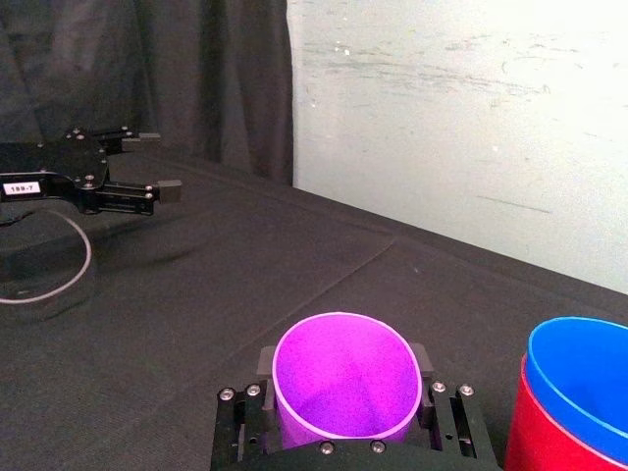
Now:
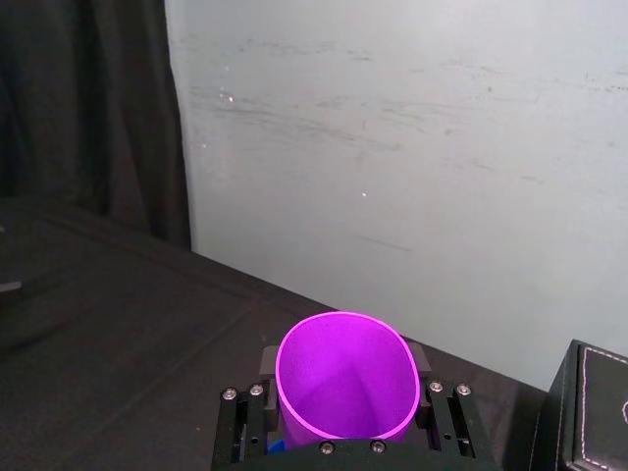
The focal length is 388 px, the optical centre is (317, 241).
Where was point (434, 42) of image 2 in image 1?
out of view
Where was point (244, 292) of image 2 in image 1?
[381, 230]
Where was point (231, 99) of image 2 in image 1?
[347, 52]
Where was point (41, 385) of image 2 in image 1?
[190, 292]
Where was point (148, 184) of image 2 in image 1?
[256, 144]
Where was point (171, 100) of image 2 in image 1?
[285, 56]
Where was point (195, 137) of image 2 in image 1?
[305, 97]
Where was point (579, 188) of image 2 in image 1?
out of view
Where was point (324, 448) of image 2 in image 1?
on the gripper
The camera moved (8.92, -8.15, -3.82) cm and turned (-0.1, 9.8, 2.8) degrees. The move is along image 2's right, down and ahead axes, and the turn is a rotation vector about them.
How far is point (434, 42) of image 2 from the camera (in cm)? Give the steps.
In image 1: out of view, so can't triangulate
Depth ≈ 57.5 cm
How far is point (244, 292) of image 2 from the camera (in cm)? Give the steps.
In image 1: (381, 230)
Lens distortion: small
With the camera's turn undone = (381, 230) rotated by (0.1, -9.8, -2.8) degrees = (313, 228)
Shift in x = 313 - 244 = 69 px
Pixels from centre = 313 - 317 = -4 px
Depth = (focal length · move right - pixels from centre · move ahead) / shift = (388 · 8.92 - (-4) · (-3.82)) / 69 = (3460.96 - 15.28) / 69 = 3445.68 / 69 = 49.9 cm
